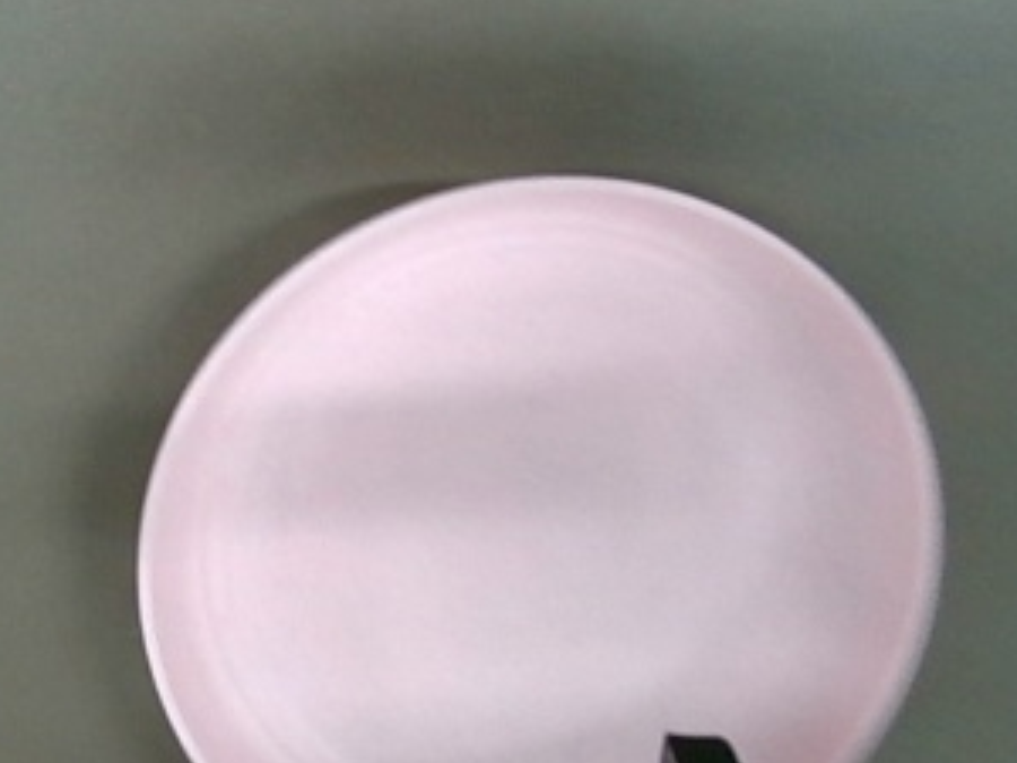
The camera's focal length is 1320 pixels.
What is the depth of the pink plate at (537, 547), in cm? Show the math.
Real span: about 20.5 cm
Edges: (180, 743), (897, 359)
Span in pixels = sqrt((897 - 180)^2 + (743 - 359)^2) = 813 px
Depth = focal length * real span / span in pixels = 1320 * 20.5 / 813 = 33.3 cm
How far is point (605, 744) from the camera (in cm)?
36.6
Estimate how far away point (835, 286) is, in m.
0.32
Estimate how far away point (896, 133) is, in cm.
34.3
